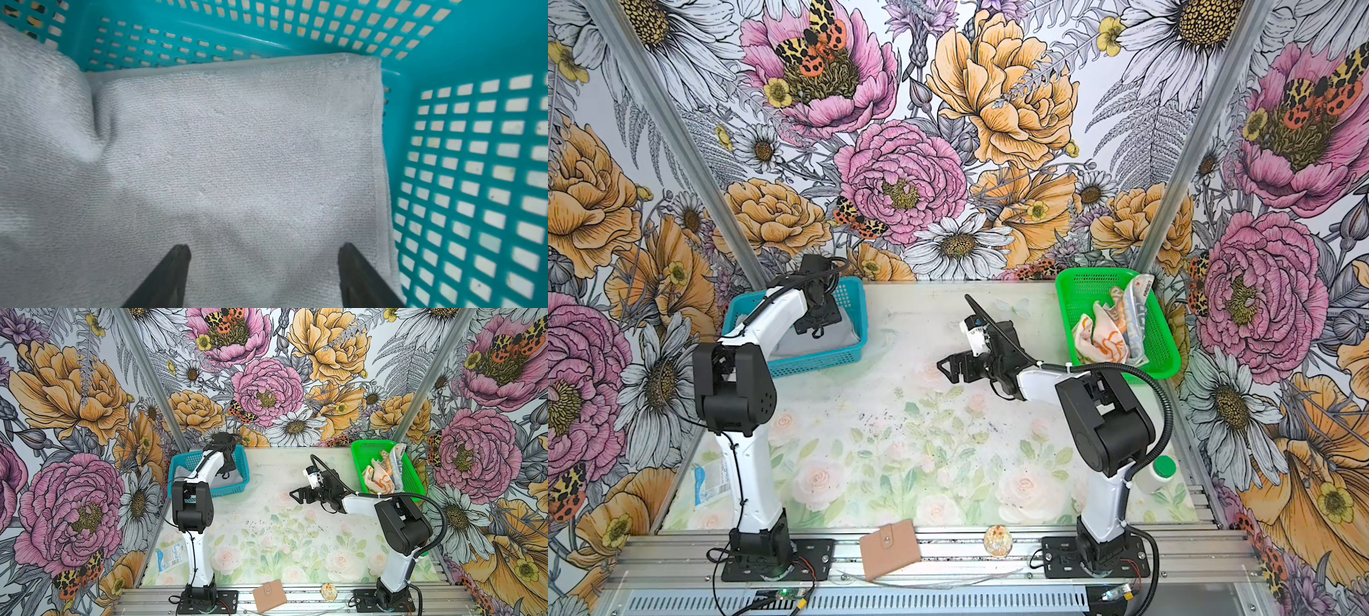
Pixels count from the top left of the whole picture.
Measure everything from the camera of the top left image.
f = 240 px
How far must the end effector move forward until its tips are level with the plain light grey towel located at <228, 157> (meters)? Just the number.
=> 0.084
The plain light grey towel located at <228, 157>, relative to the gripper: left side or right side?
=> left
